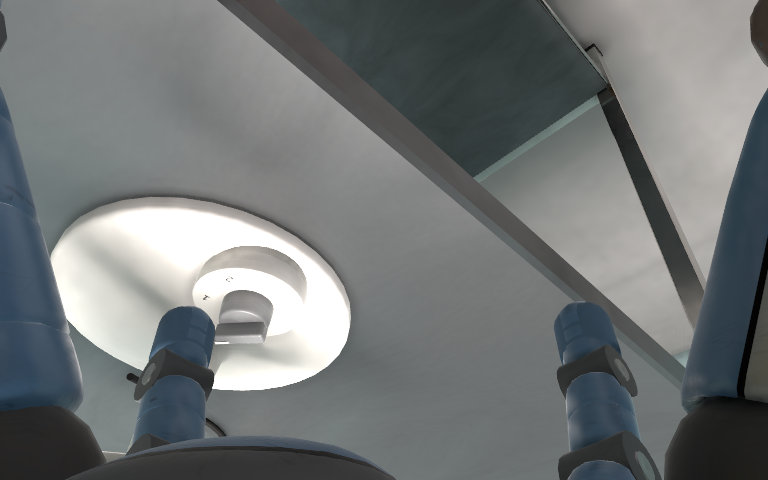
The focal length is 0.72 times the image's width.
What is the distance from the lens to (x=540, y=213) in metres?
1.879

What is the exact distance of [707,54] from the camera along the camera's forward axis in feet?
4.768

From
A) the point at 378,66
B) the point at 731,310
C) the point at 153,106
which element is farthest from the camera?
the point at 378,66

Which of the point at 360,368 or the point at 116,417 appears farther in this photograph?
the point at 116,417

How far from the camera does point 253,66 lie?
10.72 inches

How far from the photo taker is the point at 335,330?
400mm

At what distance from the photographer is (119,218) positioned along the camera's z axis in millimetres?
331

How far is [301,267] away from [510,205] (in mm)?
1585

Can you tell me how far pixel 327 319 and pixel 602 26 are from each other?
4.348ft

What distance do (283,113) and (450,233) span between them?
12.6 cm

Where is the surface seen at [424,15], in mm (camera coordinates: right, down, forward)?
(88, -485, 1207)

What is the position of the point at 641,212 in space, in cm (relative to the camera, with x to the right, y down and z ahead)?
(85.5, -9.1, 185.5)

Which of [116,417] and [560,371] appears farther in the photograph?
[116,417]

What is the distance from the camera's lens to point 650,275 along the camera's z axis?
6.809 ft

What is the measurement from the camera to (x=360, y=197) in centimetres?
33.0

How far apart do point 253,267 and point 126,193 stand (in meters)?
0.091

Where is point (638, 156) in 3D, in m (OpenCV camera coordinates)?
(0.513, -0.168, 1.126)

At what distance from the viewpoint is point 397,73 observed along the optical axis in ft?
4.294

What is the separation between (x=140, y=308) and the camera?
0.365 metres

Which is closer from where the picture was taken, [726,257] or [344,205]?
[726,257]

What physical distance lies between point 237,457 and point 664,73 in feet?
5.609

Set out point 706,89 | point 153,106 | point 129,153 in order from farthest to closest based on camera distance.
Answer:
point 706,89 > point 129,153 > point 153,106

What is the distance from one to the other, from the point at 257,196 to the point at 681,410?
1.352ft
